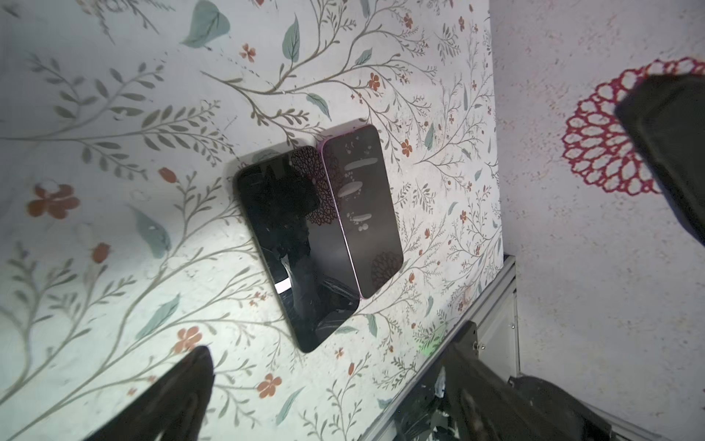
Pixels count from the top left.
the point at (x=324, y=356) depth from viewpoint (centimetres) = 22.1
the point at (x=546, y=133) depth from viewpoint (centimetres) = 42.8
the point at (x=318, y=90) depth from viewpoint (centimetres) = 20.3
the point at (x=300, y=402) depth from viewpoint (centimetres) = 20.8
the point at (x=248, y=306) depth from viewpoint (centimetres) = 17.6
